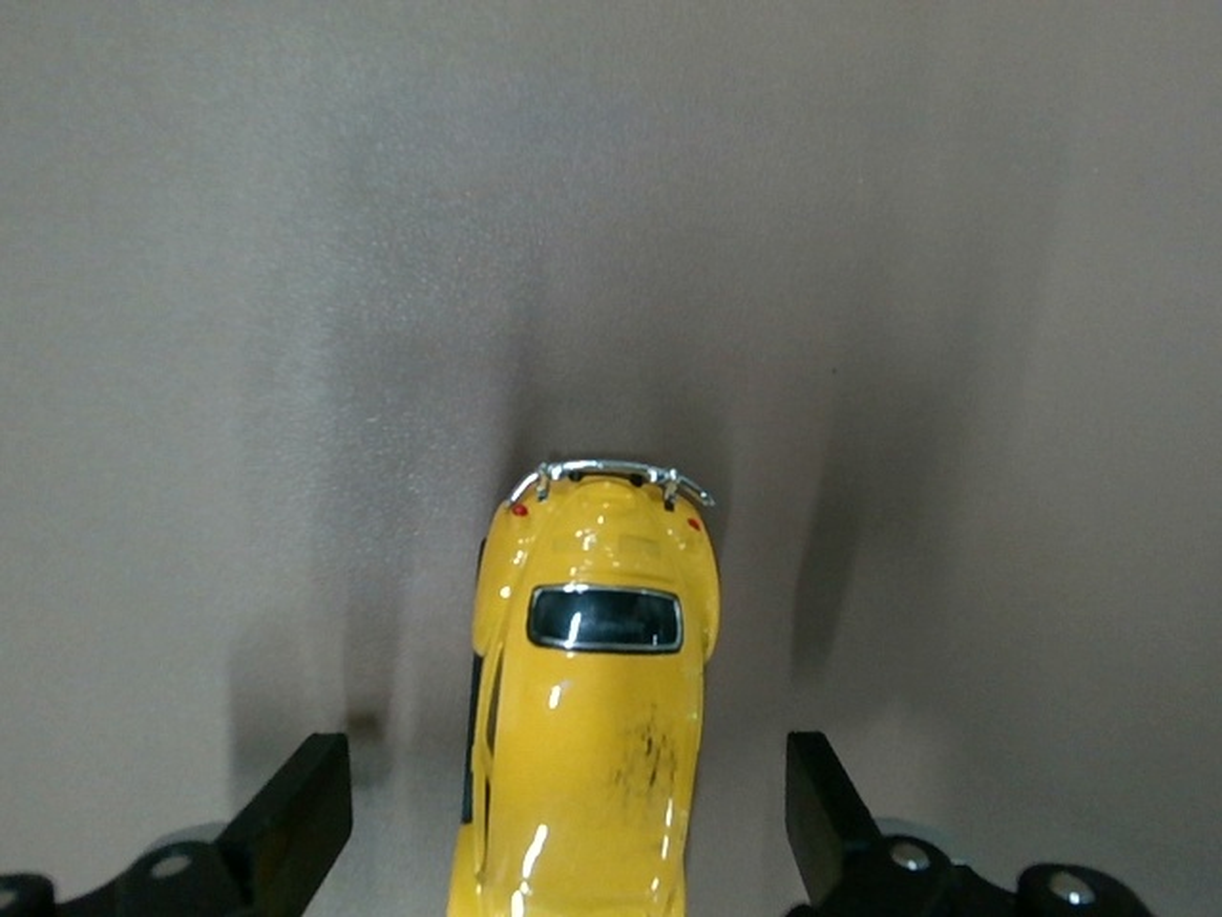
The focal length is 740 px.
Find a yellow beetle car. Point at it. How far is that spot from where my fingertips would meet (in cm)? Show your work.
Where the fingertips would meet: at (570, 746), depth ≈ 16.4 cm
Yellow beetle car: at (596, 591), depth ≈ 12.2 cm
Ahead = object depth - fingertip depth = 12.2 - 16.4 = -4.2 cm
Right of the fingertips ≈ 0.7 cm
Down from the fingertips ≈ -4.2 cm
Total distance = √(ahead² + right² + down²) = √((-4.2)² + 0.7² + (-4.2)²) = 6.0 cm
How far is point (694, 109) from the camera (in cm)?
14.3
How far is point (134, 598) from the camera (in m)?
0.144
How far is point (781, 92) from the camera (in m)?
0.144
